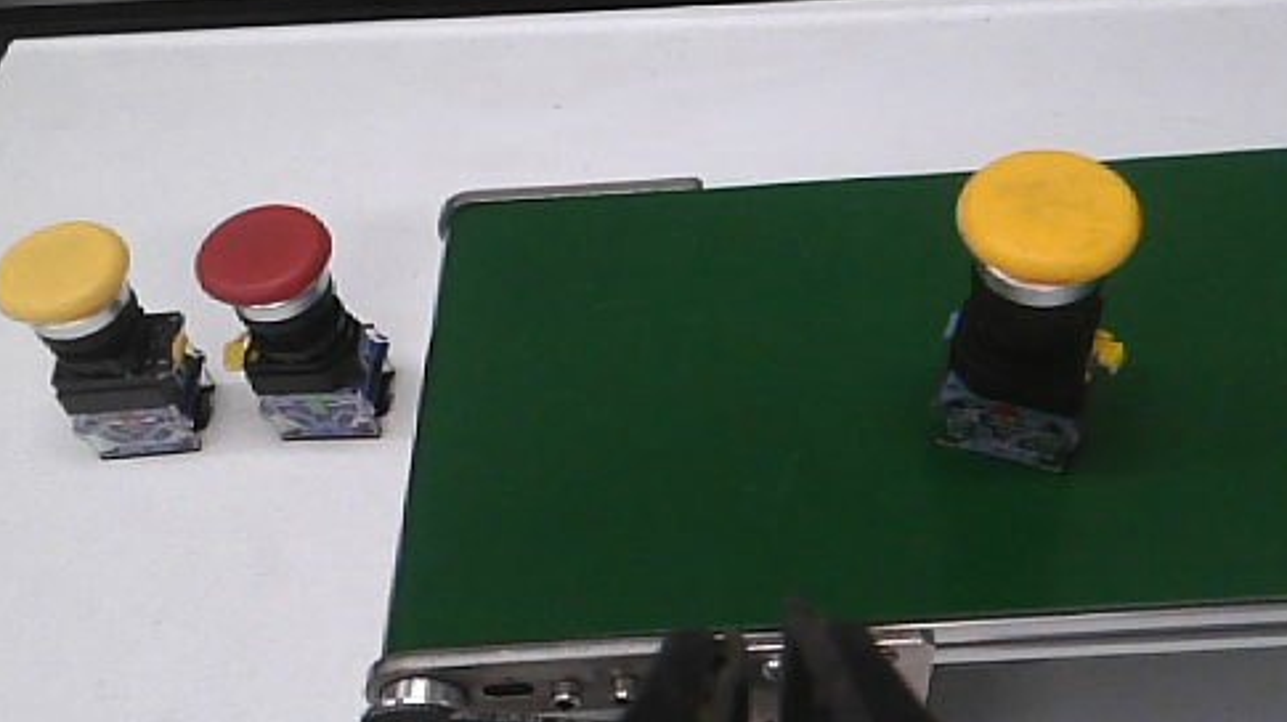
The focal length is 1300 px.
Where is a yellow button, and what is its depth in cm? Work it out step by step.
Location: (1041, 216)
Opposite edges: (959, 217), (1139, 217)
Span in pixels = 1139 - 959 = 180 px
Actual span: about 3.8 cm
Depth = focal length * actual span / span in pixels = 1300 * 3.8 / 180 = 27.4 cm
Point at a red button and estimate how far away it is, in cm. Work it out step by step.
Location: (264, 256)
Opposite edges: (200, 254), (330, 254)
Span in pixels = 330 - 200 = 130 px
Actual span: about 3.7 cm
Depth = focal length * actual span / span in pixels = 1300 * 3.7 / 130 = 37.0 cm
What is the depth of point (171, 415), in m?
0.41
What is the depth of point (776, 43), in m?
0.55
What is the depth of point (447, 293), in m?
0.38
